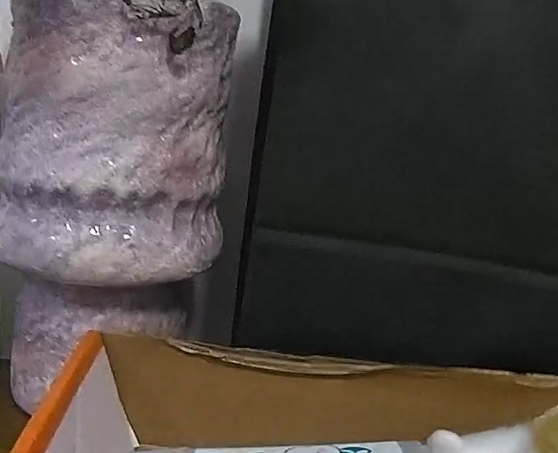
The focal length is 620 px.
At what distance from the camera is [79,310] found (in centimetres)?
31.2

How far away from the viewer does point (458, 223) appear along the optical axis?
319 millimetres

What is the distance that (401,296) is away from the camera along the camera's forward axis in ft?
1.055

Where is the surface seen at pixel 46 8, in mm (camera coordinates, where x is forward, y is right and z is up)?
(275, -111, 110)

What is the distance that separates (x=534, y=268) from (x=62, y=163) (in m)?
0.252

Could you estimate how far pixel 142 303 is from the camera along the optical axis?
32.0 cm

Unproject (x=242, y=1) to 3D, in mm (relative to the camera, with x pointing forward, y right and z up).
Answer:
(393, -23, 151)

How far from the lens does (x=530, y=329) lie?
32.6 cm

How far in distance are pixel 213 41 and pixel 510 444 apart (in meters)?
0.236

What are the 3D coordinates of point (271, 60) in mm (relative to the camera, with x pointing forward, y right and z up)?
(305, -4, 84)

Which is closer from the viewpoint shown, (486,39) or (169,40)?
(169,40)

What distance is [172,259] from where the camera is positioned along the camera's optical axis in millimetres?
306

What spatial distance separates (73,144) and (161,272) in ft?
0.252

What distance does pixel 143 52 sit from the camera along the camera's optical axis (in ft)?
0.921

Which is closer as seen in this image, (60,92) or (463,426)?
(60,92)

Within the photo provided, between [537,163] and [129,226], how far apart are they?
215 mm

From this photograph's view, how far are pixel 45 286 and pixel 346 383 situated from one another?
0.548 feet

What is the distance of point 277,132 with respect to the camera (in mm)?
305

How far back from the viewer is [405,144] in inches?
12.27

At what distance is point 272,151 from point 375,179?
5.4 cm

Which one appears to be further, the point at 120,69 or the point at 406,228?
the point at 406,228
